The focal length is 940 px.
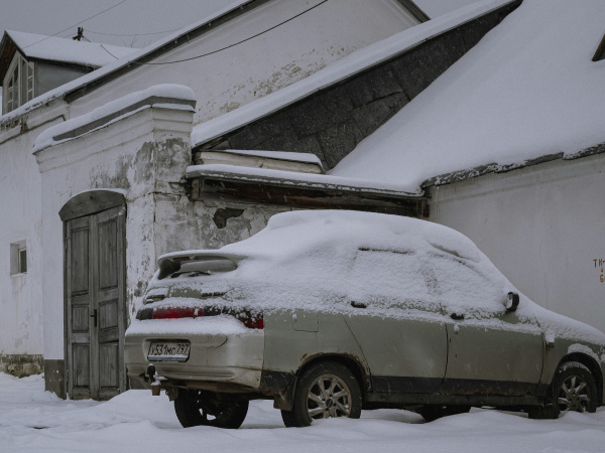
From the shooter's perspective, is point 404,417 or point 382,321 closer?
point 382,321

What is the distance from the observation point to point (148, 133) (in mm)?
10738

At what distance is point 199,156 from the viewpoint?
36.2 feet

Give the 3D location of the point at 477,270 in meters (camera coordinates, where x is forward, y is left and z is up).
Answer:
(8.28, -1.54, -0.39)

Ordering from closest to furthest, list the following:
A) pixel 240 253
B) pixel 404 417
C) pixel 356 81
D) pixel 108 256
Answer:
1. pixel 240 253
2. pixel 404 417
3. pixel 108 256
4. pixel 356 81

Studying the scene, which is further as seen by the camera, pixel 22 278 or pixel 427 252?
pixel 22 278

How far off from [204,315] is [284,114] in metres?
7.65

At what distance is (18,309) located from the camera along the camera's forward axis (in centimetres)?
1763

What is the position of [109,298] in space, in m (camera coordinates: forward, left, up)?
(11.35, 2.32, -0.87)

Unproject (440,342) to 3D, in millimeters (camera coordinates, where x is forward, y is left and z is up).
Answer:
(7601, -1114, -943)

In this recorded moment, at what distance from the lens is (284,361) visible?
6.75 meters

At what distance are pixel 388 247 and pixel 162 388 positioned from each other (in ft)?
7.02

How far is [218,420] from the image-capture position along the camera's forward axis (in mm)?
7644

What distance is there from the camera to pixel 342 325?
23.1 feet

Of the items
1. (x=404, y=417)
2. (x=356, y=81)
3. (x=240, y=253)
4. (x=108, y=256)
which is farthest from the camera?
(x=356, y=81)

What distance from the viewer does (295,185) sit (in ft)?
38.0

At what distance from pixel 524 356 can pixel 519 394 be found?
1.06 feet

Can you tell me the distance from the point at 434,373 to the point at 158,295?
2282mm

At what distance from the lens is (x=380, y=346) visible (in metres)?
7.26

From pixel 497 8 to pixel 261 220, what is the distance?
820 cm

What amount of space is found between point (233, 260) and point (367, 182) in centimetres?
538

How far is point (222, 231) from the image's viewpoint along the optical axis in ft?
36.8

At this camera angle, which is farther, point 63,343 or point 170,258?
point 63,343
